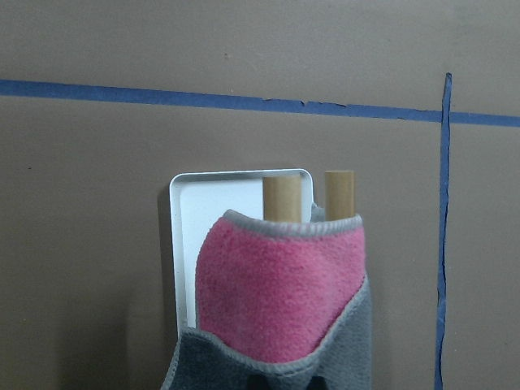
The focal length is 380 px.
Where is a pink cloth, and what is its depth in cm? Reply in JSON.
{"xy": [271, 292], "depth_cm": 14.8}
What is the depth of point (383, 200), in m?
0.316
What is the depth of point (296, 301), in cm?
14.7
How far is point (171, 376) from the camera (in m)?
0.184
